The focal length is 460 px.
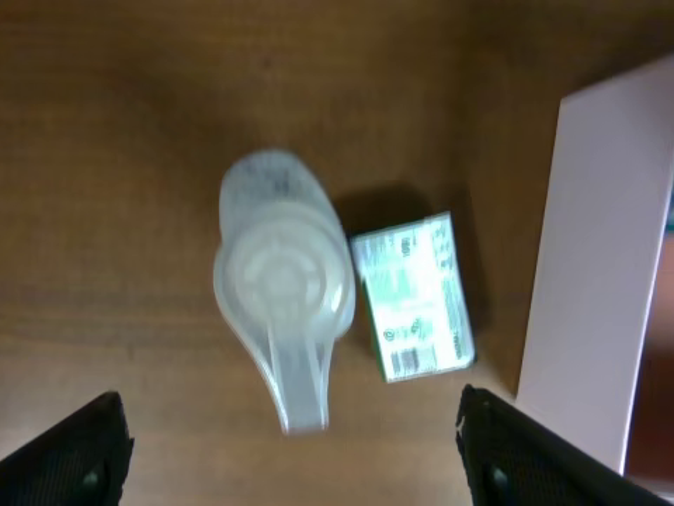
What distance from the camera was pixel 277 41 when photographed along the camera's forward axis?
26.8cm

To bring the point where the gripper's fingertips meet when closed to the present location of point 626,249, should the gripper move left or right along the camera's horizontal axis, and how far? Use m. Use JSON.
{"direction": "right", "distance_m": 0.136}

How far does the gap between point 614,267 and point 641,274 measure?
1.7 centimetres

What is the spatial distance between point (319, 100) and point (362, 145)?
1.47 inches

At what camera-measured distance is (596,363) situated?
22.3 centimetres

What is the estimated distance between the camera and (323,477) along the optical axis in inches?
11.73

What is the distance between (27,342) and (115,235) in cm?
9.2

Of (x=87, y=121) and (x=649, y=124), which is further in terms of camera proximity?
(x=87, y=121)

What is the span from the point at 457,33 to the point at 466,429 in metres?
0.248

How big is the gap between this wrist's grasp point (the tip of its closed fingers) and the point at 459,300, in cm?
18.3

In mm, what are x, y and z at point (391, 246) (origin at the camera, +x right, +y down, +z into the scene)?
(29, -3, 256)

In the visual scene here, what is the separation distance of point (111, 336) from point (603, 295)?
0.906 ft

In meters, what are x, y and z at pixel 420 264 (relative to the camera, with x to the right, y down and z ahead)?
(0.046, 0.007, 0.258)

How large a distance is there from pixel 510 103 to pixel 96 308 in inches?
11.21

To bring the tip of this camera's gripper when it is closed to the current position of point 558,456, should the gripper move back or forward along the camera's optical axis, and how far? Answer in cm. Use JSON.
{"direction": "back", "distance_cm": 2.8}

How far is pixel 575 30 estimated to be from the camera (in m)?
0.279

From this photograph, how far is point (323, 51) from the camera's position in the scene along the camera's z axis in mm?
271

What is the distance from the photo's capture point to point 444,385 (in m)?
0.296

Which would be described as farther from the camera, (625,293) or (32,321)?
(32,321)

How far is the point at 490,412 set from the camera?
8.4 cm

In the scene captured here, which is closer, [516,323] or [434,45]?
[434,45]

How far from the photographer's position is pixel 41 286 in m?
0.273

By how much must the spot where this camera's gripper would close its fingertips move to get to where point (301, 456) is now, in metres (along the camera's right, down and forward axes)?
(-0.015, 0.099, 0.201)

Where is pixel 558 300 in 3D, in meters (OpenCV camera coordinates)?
(0.121, 0.026, 0.260)

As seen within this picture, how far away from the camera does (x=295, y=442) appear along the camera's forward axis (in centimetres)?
29.4
